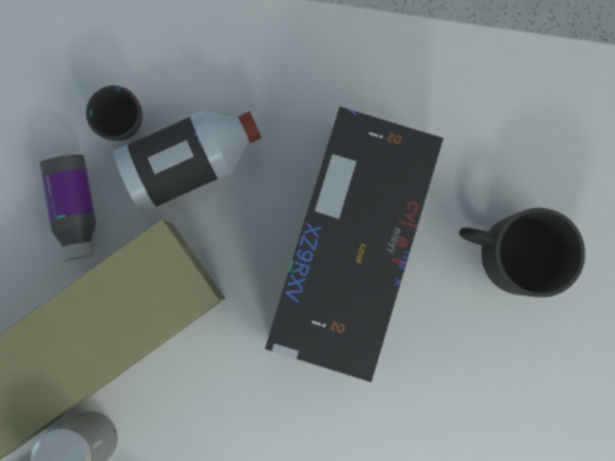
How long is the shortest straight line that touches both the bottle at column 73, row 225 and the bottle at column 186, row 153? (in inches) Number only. 1.3
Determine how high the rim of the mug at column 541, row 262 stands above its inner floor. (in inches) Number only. 3.2
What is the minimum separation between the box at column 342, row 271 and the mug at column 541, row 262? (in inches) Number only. 1.9
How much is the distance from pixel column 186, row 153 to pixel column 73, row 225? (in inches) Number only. 5.2
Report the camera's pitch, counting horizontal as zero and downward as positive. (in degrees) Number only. 87
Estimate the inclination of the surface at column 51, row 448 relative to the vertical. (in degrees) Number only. 90
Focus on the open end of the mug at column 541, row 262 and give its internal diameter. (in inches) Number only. 3.0
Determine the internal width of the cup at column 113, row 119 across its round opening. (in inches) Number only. 1.9
